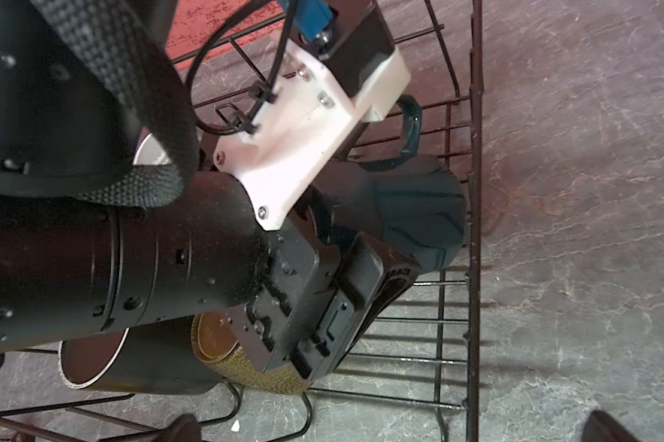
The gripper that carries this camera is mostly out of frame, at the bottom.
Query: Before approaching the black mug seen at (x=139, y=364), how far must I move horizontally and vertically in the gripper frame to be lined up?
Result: left 172 mm and down 126 mm
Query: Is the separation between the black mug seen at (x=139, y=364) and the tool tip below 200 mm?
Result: no
